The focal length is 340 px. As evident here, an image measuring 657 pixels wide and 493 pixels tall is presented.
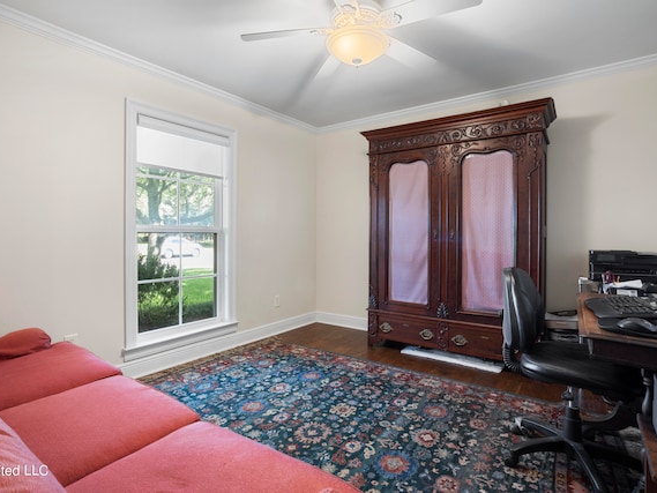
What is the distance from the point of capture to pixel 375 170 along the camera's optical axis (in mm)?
3713

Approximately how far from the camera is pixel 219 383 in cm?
266

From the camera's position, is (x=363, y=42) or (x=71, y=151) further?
(x=71, y=151)

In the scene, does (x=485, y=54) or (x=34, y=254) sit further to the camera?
(x=485, y=54)

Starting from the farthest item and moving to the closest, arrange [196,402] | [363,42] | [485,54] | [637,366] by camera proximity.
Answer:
1. [485,54]
2. [196,402]
3. [363,42]
4. [637,366]

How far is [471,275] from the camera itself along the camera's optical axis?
3223 mm

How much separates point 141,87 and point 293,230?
88.2 inches

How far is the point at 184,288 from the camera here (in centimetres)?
326

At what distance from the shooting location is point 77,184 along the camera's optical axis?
2461 millimetres

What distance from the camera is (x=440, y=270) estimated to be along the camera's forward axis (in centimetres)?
333

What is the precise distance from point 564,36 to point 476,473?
9.66 ft

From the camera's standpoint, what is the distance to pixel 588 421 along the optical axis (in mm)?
1861

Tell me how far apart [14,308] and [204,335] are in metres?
1.48

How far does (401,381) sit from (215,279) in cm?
208

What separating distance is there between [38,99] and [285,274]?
2.82 meters

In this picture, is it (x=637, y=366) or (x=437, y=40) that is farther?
(x=437, y=40)

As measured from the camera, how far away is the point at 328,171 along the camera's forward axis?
15.3ft

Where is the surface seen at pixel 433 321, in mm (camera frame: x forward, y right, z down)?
(3358, 1015, 729)

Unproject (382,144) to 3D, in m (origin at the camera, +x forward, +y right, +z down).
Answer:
(3.66, 0.57, -1.08)

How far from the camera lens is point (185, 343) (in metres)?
3.12

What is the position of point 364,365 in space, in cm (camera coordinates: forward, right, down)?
(311, 32, 108)

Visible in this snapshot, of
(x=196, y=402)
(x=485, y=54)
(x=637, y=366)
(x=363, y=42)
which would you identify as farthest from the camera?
(x=485, y=54)

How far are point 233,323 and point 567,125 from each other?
3.74 m
